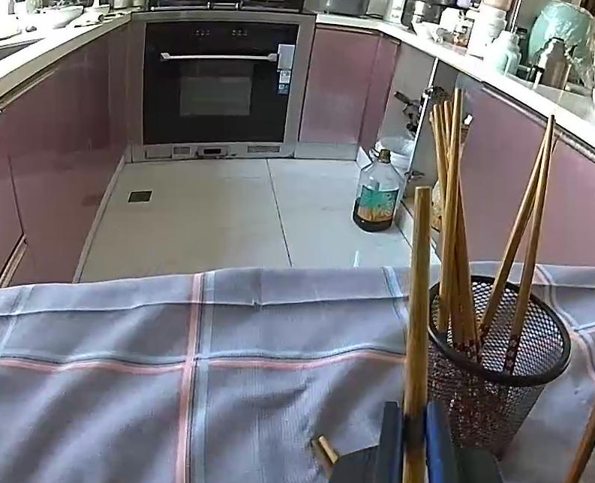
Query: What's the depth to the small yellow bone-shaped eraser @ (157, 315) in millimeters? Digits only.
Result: Small yellow bone-shaped eraser not found.
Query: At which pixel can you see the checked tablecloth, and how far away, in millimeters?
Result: (70, 397), 275 millimetres
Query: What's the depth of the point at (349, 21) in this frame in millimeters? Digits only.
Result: 2093
